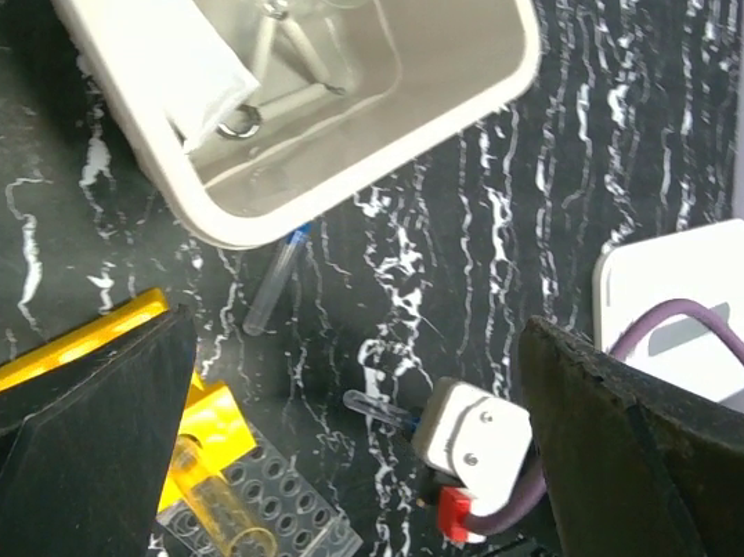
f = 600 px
The Euclidean distance from the gripper fingertips to the blue-tipped tube at (267, 296) is 26.3 centimeters.
